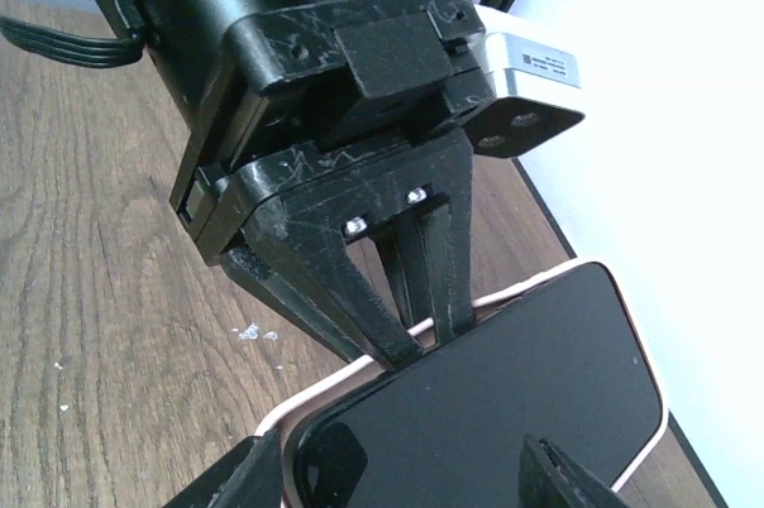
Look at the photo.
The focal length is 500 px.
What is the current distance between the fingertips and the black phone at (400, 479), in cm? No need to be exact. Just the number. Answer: 2
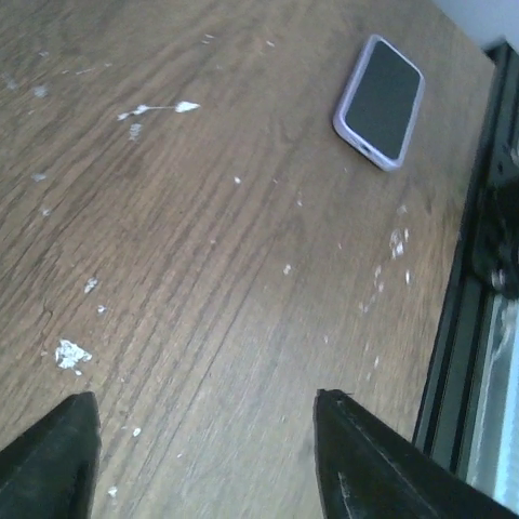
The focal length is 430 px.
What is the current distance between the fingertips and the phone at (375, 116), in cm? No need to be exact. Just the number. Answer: 39
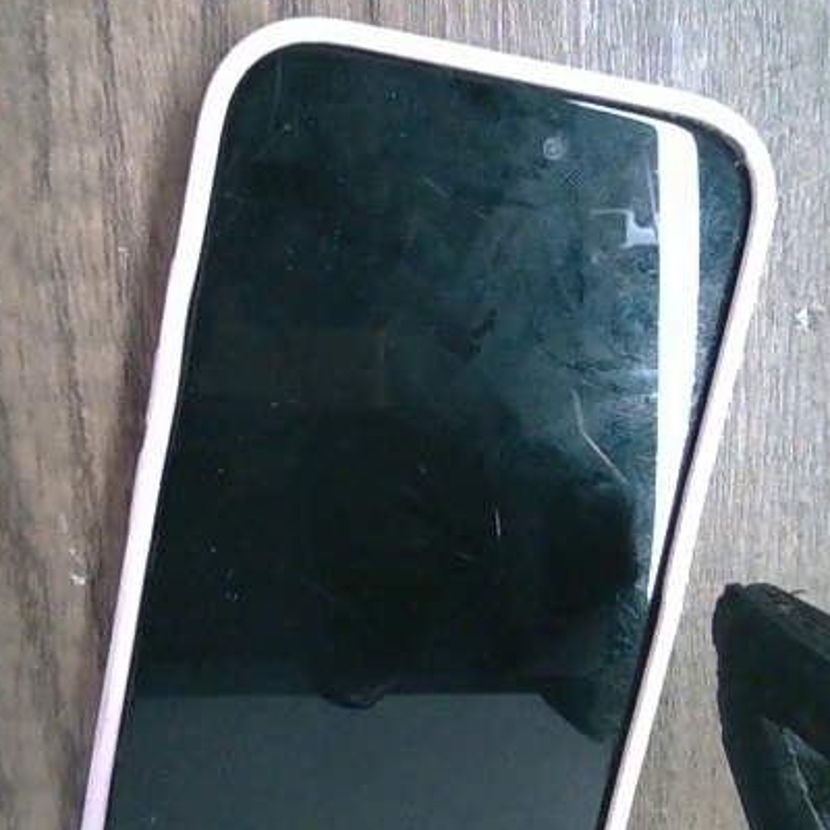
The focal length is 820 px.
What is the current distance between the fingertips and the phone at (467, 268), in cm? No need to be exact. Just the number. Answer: 5
